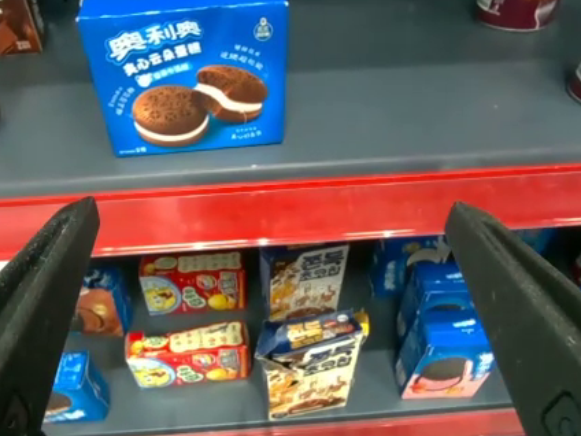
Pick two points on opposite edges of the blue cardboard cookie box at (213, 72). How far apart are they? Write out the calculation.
True span ≈ 10.8 cm
Opposite edges: (92, 72), (285, 72)
Apparent span = 285 - 92 = 193 px
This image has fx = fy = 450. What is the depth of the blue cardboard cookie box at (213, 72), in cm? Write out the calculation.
Distance = focal length * true span / apparent span = 450 * 10.8 / 193 = 25.2 cm
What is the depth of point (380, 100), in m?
0.334
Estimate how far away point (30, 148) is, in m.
0.304
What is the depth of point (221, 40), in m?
0.238
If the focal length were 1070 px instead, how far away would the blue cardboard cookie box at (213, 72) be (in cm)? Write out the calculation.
Distance = focal length * true span / apparent span = 1070 * 10.8 / 193 = 59.9 cm
